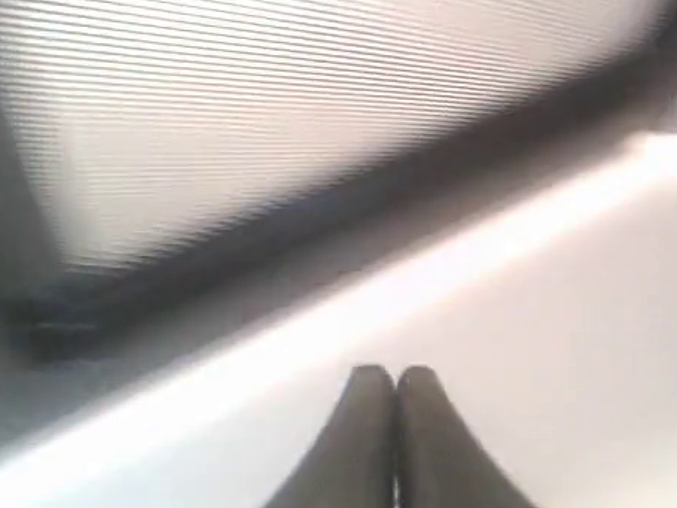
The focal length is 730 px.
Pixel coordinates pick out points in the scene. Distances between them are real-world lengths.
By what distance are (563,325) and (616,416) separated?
0.043 m

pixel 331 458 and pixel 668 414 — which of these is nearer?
pixel 331 458

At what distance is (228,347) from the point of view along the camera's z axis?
307 mm

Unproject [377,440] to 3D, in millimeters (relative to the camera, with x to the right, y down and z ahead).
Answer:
(5, 23, 93)

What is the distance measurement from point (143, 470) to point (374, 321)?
10.7 centimetres

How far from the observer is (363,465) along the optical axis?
8.6 centimetres

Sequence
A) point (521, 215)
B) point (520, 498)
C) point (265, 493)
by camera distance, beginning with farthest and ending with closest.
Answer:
1. point (521, 215)
2. point (265, 493)
3. point (520, 498)

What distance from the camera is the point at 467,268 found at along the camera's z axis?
32.8cm

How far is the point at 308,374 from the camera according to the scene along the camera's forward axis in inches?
11.92

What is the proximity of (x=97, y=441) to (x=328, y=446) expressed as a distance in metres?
0.225

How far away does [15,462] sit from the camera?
28.7 cm

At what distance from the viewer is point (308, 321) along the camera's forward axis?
1.036 ft

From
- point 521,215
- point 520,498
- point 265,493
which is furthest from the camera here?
point 521,215

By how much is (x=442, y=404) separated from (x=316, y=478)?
2.6cm

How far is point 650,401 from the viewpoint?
0.292 m

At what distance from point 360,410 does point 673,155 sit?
31.4 cm

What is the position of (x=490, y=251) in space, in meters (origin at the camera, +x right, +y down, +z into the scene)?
(0.069, -0.001, 0.332)

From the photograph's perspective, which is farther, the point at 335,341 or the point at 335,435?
the point at 335,341

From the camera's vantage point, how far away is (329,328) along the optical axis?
1.029 ft

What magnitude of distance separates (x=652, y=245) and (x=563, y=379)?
8.3 centimetres

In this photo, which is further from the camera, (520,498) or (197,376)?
(197,376)

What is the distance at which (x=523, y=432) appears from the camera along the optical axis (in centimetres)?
28.7

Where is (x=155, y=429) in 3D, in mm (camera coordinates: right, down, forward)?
(-70, 68, 293)
